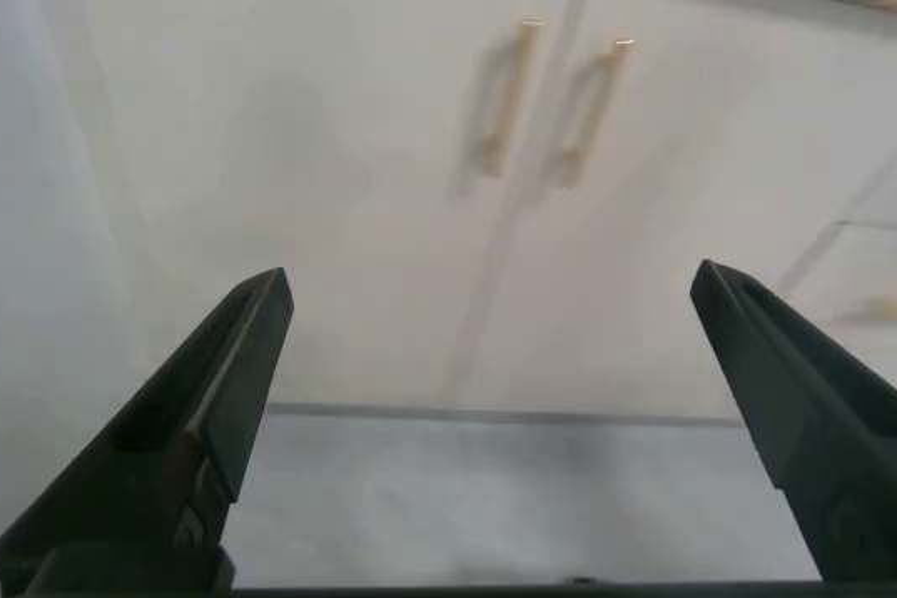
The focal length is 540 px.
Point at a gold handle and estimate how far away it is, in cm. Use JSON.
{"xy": [613, 57], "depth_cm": 47.3}
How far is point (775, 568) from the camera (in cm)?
90.3
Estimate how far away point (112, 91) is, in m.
0.464
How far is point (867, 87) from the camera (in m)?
0.516
